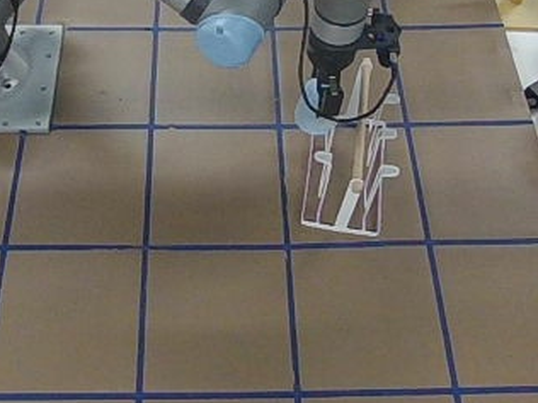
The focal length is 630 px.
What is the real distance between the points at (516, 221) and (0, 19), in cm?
95.3
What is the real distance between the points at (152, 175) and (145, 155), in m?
0.045
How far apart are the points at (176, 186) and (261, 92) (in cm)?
25.9
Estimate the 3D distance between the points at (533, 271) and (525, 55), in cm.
53.9
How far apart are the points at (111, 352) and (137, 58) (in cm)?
57.7
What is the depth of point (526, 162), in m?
1.137
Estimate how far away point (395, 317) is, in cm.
100.0
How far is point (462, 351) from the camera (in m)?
0.973
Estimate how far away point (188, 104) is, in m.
1.202
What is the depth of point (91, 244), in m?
1.065
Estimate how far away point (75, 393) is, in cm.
94.7
